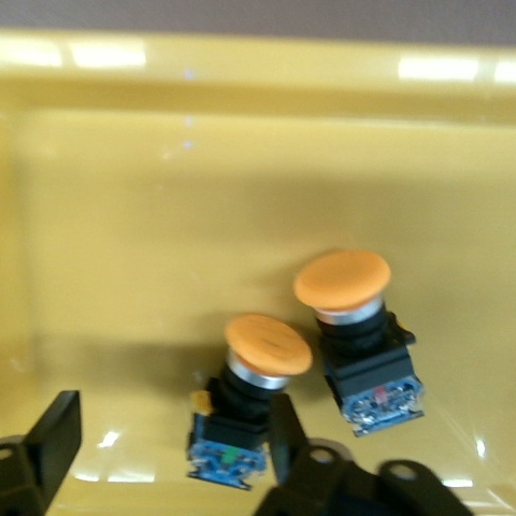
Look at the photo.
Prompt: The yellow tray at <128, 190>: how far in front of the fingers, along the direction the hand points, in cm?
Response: Around 2.8 cm forward.

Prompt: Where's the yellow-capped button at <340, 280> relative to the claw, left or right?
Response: Right, no doubt.

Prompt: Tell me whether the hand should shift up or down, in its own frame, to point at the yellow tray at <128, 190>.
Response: You'd move up.

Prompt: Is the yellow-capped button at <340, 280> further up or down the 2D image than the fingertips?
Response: In the 2D image, the yellow-capped button at <340, 280> appears further up.

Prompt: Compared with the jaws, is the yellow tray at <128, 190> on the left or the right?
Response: Left.

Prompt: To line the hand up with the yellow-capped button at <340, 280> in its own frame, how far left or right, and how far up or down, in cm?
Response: You'd move 6.6 cm right and 5.0 cm up.

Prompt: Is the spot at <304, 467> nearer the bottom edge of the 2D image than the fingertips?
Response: Yes.

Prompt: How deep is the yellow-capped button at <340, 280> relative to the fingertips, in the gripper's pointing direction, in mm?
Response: Approximately 11 mm.

